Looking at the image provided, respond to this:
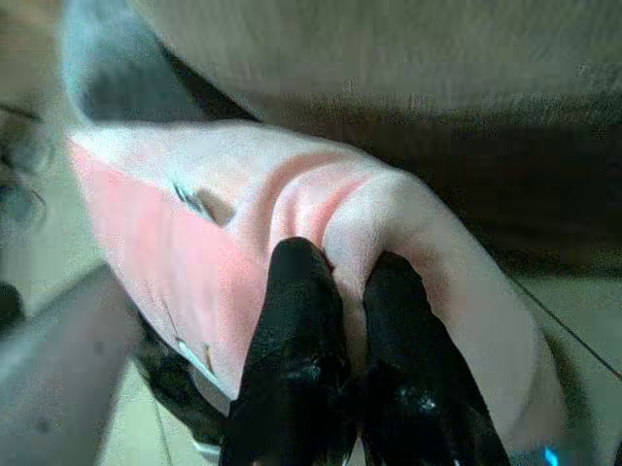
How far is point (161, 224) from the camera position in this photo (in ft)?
0.592

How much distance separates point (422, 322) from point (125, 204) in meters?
0.192

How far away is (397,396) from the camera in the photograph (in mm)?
60

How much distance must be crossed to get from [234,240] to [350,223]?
4.9cm

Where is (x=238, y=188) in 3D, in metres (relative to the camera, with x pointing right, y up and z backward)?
(-0.026, 0.014, -0.140)

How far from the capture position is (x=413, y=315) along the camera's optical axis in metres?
0.069

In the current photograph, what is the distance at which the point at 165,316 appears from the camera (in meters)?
0.195

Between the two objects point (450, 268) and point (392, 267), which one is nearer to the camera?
point (392, 267)

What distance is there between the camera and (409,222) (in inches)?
3.74

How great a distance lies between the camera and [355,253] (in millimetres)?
83

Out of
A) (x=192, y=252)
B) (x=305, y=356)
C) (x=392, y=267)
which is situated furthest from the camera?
(x=192, y=252)

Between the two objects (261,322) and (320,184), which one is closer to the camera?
(261,322)

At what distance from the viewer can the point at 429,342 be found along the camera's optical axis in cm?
6.5

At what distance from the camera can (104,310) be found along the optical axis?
10.08 inches

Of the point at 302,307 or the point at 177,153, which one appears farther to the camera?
the point at 177,153

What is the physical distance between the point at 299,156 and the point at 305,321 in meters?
0.089

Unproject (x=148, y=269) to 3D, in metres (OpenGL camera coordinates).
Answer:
(-0.082, -0.020, -0.198)

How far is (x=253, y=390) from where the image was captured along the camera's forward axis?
6.0 centimetres

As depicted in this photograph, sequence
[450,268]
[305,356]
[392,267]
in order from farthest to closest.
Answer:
[450,268] → [392,267] → [305,356]

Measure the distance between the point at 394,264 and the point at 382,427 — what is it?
0.032 m

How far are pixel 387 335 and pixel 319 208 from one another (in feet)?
0.148

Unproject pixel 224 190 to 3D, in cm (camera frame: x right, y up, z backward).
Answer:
(-3.2, 1.4, -14.5)
